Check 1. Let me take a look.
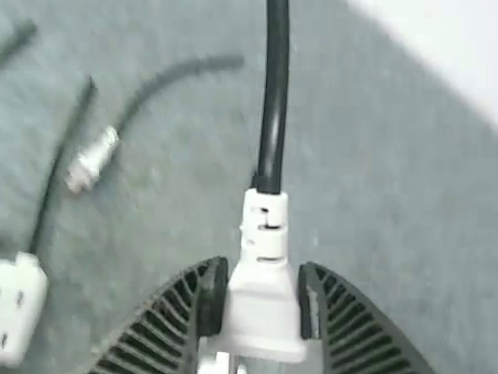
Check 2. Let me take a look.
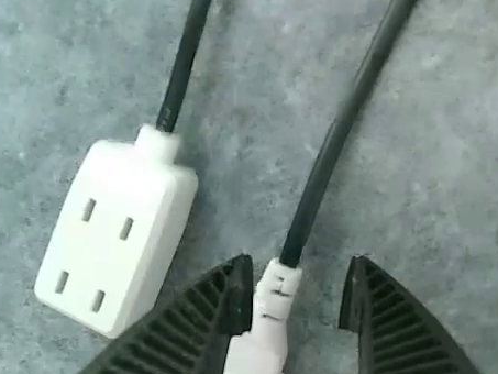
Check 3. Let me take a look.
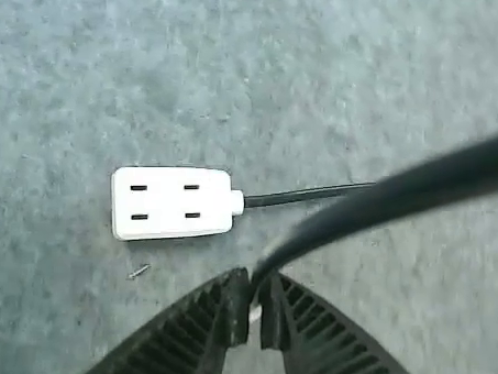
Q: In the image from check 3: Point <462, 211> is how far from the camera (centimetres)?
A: 29.0 cm
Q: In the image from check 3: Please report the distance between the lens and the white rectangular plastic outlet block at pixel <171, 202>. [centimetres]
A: 21.3 cm
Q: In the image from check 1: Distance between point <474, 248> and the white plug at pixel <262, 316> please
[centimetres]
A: 33.7 cm
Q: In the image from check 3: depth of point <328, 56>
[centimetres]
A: 27.2 cm
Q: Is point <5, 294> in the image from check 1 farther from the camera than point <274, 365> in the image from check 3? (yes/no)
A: yes
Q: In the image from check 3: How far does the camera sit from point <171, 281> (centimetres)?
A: 22.8 cm
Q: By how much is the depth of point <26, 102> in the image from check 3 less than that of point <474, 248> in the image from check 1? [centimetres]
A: 17.4 cm
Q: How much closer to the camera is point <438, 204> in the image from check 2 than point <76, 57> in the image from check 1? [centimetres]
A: 26.0 cm
